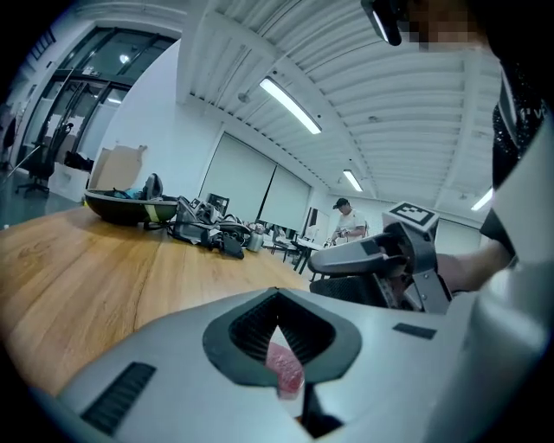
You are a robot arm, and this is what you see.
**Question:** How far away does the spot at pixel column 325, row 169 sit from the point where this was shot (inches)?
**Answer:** Somewhere near 151.7 inches.

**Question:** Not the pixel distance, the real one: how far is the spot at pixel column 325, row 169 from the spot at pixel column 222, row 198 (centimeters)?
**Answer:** The distance is about 320.7 centimeters.

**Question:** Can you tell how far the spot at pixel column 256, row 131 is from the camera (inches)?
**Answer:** Somewhere near 121.5 inches.

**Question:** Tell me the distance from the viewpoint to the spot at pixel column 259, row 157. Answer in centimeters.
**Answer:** Around 348.3 centimeters.

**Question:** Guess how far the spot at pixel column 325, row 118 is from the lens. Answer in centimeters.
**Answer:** Depth: 178.9 centimeters.

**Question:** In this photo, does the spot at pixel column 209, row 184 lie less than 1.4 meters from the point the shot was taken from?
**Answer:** No

